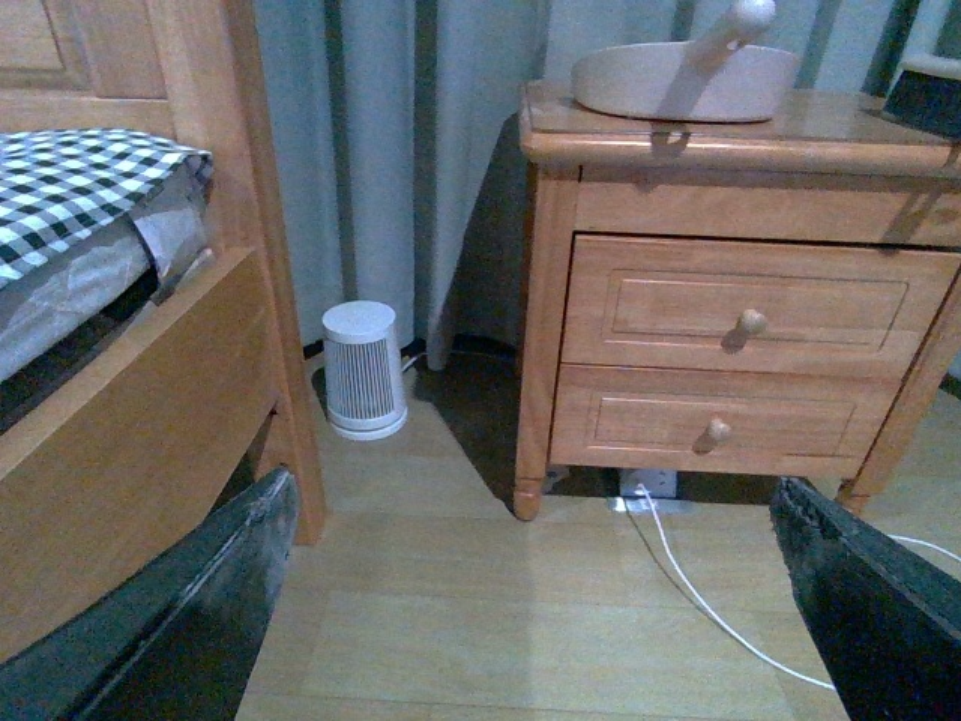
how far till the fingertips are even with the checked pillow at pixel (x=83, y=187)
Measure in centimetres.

That'd be 30.4 cm.

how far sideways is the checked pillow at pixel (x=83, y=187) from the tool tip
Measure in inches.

About 10.2 in left.

